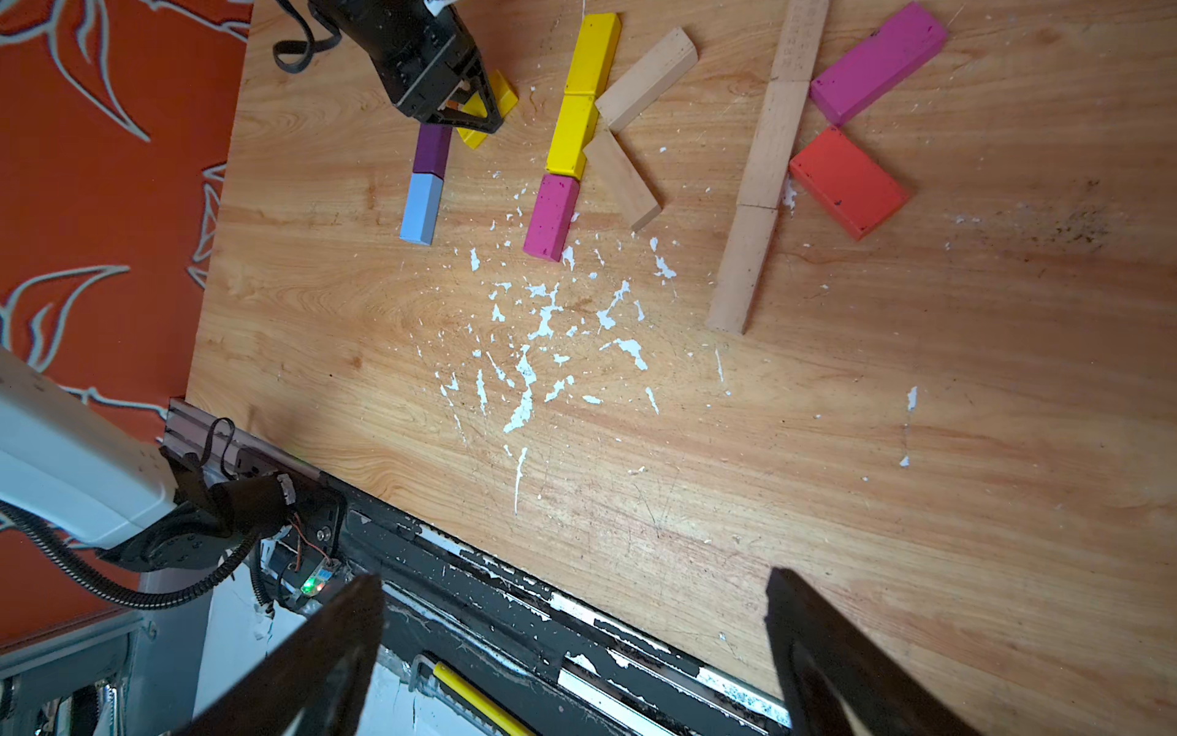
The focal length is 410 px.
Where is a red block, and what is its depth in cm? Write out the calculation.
Pixel: (860, 195)
Edge pixels: (809, 144), (884, 219)
Size in pixels = √((884 - 809)² + (219 - 144)²) = 106 px
True size ≈ 6.1 cm
Depth = focal length · true size / size in pixels = 410 · 6.1 / 106 = 23.6 cm
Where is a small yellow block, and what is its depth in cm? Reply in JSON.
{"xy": [602, 26], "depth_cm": 32.4}
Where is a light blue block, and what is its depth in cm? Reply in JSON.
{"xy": [423, 200], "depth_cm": 39.3}
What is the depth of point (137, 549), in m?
0.330
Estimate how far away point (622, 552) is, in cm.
29.8
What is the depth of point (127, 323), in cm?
55.5
